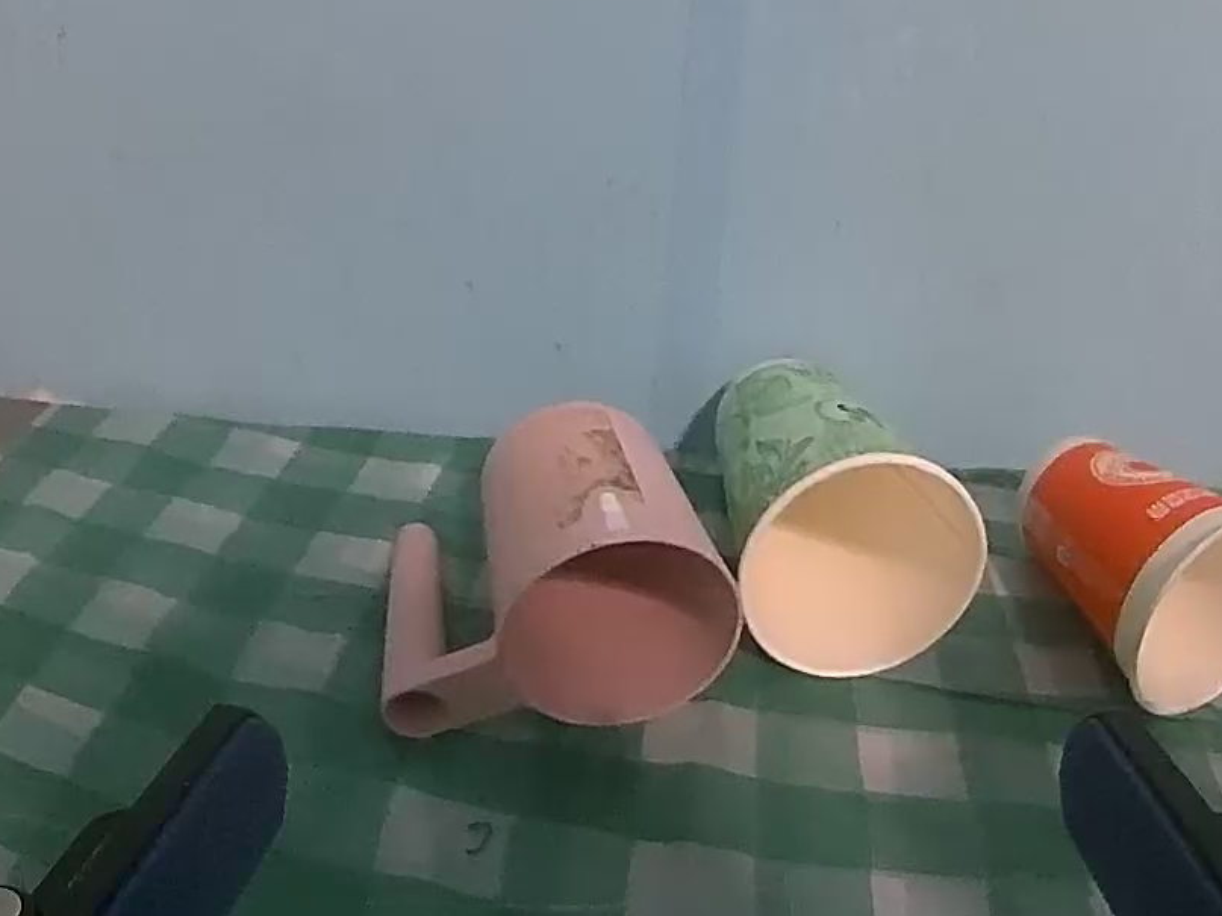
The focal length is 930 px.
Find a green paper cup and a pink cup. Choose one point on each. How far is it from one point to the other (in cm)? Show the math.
Green paper cup: pixel (863, 542), depth ≈ 34.8 cm
Pink cup: pixel (611, 591), depth ≈ 31.4 cm
Gap in the image plane ≈ 9.5 cm
Depth gap = 34.8 − 31.4 = 3.4 cm
Straight-line distance = √(gap in the image plane² + depth gap²) = √(9.5² + 3.4²) = 10.1 cm
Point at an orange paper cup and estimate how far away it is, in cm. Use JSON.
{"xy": [1183, 632], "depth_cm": 32.7}
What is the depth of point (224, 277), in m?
0.392
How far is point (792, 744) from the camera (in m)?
0.289
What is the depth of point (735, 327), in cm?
41.6
